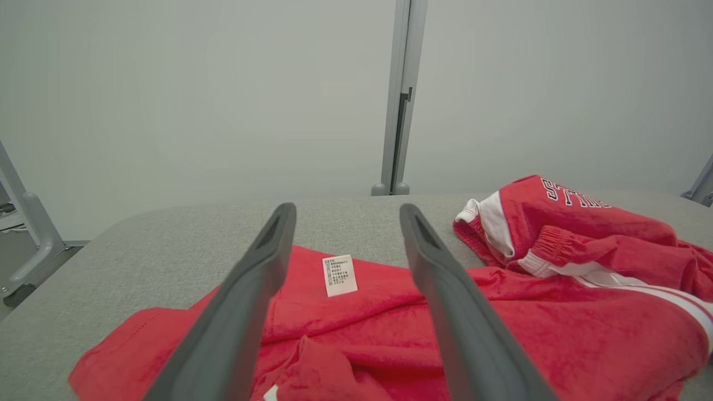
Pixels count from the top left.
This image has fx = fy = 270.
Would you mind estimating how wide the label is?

I'd put it at 1.0 inches.

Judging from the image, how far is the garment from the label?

Roughly 5.7 inches.

